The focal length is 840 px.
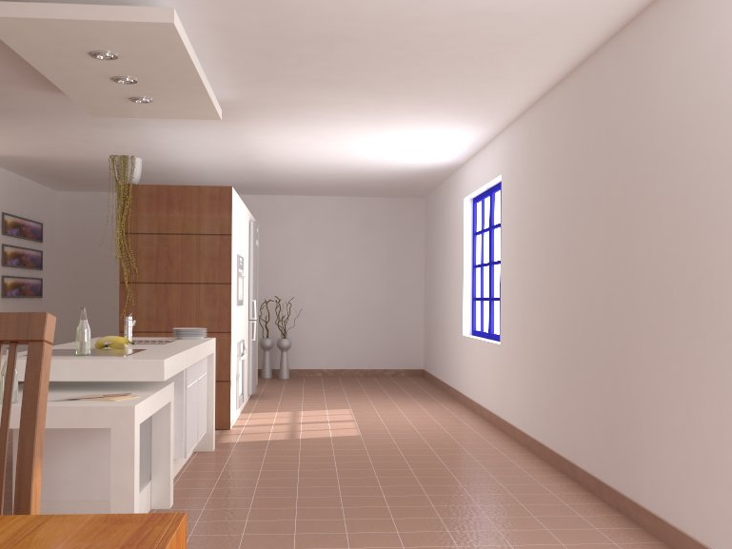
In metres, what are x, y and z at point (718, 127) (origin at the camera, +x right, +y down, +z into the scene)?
(1.40, -0.58, 3.34)

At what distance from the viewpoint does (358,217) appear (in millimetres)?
11770

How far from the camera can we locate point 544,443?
5719mm

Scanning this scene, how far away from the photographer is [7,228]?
9581 mm

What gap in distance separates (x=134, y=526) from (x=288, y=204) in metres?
10.5

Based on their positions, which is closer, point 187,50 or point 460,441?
point 187,50

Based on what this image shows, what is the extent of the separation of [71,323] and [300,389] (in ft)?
11.8

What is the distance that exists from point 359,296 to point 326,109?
559 centimetres

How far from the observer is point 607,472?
4.49 m

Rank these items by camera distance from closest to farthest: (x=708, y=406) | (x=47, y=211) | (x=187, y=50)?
(x=708, y=406)
(x=187, y=50)
(x=47, y=211)

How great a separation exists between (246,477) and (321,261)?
6777 millimetres

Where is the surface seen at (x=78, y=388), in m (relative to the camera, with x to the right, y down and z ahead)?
(-1.38, 0.55, 4.07)

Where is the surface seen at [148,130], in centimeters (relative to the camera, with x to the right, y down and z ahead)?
(-184, -122, 725)

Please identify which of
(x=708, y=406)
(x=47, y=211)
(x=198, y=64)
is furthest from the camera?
(x=47, y=211)

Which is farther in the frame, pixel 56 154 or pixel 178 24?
pixel 56 154

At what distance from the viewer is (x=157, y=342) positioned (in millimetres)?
5506

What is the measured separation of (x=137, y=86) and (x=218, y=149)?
2.99 m

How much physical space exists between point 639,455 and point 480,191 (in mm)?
4533

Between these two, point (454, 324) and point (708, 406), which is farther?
point (454, 324)

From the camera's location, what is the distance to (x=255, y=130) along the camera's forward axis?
7194 millimetres

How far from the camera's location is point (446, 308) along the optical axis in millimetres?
9852

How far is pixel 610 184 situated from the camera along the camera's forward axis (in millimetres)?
4530

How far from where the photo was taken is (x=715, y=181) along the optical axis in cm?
336
